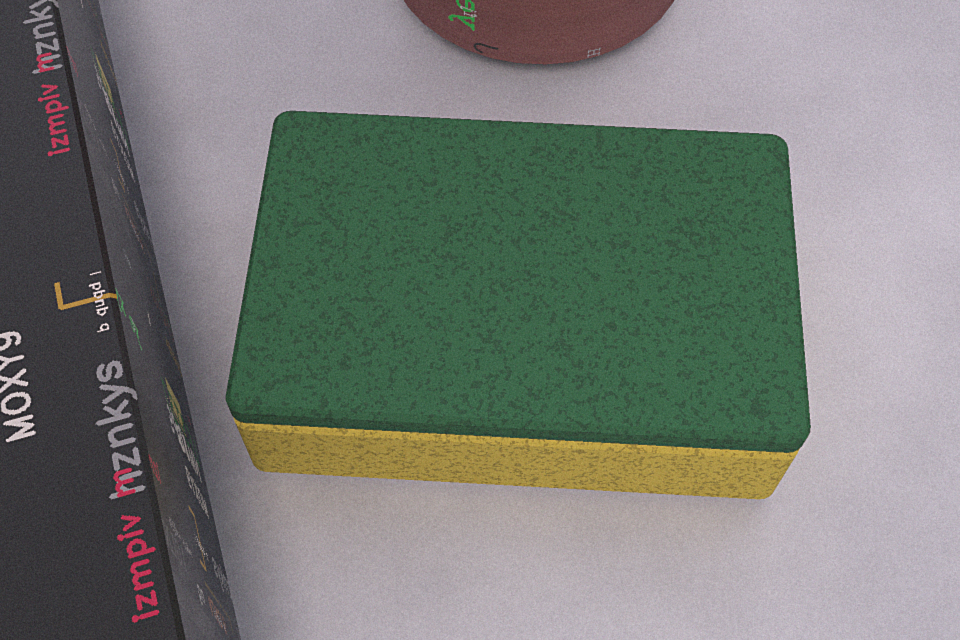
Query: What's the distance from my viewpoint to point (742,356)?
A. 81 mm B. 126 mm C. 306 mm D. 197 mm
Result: D
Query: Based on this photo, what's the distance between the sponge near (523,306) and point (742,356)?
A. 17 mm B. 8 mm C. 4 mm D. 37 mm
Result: D
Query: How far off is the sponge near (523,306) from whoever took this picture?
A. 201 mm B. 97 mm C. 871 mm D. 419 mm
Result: A
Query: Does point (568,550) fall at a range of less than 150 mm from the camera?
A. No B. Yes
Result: A
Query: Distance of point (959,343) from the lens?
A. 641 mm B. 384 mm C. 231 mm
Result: C
